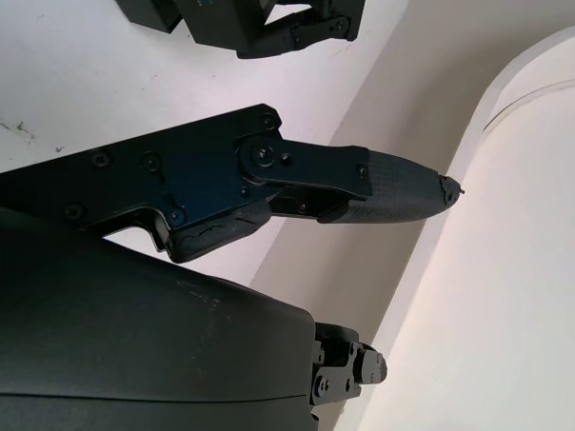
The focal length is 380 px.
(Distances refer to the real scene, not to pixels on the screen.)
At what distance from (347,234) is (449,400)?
489 millimetres

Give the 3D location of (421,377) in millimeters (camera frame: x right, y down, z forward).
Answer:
(340, 411, 941)

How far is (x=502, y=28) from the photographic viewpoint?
109.1 cm

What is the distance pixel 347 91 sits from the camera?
846 mm

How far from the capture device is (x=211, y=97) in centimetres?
39.3

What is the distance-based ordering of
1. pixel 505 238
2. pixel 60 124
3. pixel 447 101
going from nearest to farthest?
pixel 60 124
pixel 505 238
pixel 447 101

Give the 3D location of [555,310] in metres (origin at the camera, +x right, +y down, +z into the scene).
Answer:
(0.636, 0.226, 0.875)

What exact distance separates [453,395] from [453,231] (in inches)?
16.47

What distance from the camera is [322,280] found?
1.033 m

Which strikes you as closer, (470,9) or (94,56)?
(94,56)

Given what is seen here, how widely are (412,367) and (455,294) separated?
221mm

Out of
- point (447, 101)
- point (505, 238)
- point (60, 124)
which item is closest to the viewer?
point (60, 124)

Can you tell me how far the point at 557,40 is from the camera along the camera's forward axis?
0.888 m

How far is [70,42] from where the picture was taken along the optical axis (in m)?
0.235

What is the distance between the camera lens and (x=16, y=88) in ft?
0.716

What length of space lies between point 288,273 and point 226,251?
32.4 centimetres

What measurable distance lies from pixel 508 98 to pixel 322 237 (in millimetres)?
657

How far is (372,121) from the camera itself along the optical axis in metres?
1.146

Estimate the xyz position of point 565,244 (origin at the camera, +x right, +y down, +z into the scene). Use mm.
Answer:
(687, 73, 914)

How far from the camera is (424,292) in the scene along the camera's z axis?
98.9 centimetres

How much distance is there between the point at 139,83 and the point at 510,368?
0.984 m

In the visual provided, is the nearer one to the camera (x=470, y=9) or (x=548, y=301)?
(x=548, y=301)

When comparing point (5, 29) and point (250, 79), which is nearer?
point (5, 29)
